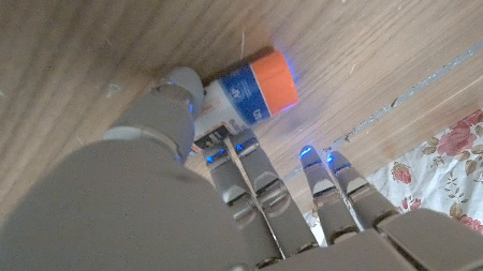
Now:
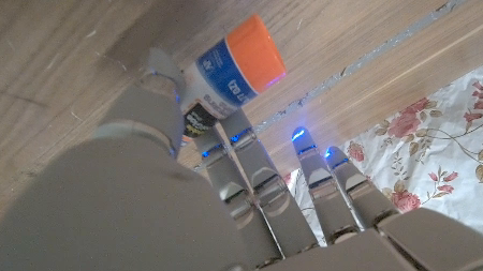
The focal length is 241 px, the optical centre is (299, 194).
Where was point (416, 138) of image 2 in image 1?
[473, 156]
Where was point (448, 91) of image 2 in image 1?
out of view
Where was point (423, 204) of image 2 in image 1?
out of view
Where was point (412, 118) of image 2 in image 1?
[466, 133]
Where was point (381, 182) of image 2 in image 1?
[433, 206]
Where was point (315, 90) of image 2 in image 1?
[362, 124]
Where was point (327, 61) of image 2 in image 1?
[378, 96]
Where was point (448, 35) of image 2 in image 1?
out of view
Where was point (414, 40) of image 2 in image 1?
[475, 58]
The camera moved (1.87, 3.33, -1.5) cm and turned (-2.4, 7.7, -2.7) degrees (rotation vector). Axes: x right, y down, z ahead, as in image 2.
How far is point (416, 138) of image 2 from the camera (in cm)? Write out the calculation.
In image 1: (473, 156)
Lens distortion: small, but non-square pixels can throw off triangulation
Estimated depth ≈ 47.5 cm
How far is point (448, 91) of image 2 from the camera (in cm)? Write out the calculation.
In image 1: out of view, so can't triangulate
Estimated depth ≈ 47.7 cm
